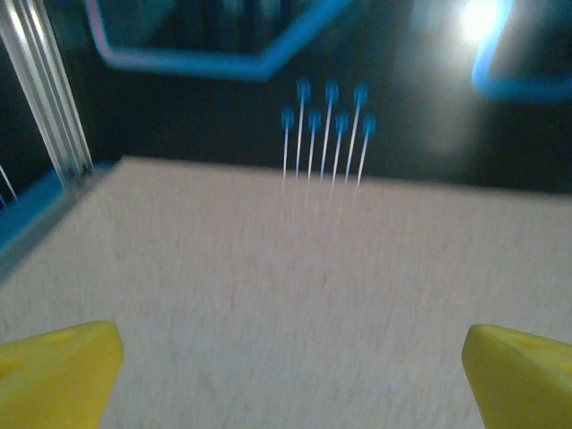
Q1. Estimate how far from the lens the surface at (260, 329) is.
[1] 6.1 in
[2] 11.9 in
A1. [2]

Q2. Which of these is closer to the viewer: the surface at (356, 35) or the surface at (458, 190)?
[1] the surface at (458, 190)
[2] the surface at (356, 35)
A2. [2]

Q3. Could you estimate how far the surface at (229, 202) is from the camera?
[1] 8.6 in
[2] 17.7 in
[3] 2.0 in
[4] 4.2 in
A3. [2]

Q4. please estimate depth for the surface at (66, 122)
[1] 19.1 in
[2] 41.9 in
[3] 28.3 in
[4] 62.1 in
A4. [1]

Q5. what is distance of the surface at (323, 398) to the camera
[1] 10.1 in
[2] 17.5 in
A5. [1]

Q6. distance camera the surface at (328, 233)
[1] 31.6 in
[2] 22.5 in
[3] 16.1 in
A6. [3]

